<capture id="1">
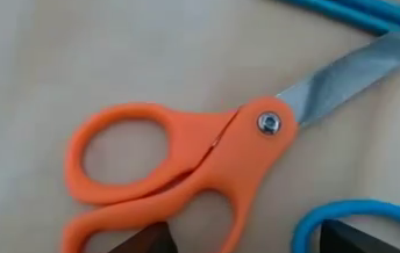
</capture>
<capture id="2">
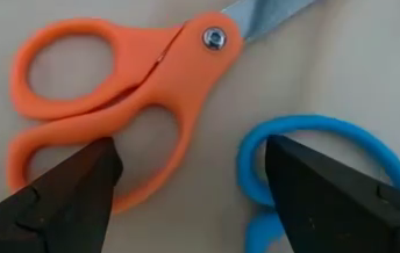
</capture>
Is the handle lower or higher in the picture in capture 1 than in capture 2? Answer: lower
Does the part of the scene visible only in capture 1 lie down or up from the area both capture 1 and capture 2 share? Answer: up
